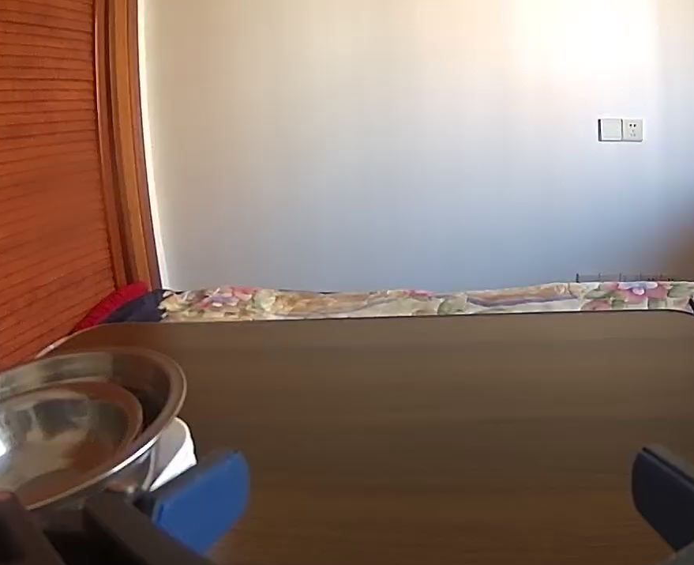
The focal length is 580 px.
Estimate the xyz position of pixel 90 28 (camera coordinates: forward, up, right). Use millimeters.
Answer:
(1276, 634, -667)

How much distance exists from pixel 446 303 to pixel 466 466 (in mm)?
1140

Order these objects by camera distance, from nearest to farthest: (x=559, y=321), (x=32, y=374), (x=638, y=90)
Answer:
(x=32, y=374), (x=559, y=321), (x=638, y=90)

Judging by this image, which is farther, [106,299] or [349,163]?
[349,163]

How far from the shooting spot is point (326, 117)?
2215 mm

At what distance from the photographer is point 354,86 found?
216.1cm

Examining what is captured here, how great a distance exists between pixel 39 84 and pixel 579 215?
1.82 metres

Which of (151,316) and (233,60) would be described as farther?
(233,60)

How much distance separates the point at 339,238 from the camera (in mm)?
2319

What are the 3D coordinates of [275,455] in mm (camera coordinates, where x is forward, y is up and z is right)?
(347, -104, -46)

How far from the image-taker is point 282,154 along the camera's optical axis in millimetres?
2297

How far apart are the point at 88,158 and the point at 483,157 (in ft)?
4.55

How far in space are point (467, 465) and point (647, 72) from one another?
80.59 inches

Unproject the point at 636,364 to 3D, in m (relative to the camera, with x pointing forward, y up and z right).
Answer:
(0.408, -0.062, 0.221)

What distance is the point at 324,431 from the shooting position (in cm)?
37.1

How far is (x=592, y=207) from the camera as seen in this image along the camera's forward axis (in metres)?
2.03

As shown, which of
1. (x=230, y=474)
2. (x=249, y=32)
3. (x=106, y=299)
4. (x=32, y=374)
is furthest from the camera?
(x=249, y=32)

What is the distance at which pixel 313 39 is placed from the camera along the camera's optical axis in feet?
7.07

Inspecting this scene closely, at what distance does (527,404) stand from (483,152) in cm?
185.2

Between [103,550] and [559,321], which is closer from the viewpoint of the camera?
[103,550]

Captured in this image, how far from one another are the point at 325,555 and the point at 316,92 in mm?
2137

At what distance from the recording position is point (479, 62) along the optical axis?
2.02m

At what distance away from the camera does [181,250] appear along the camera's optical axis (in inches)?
99.00
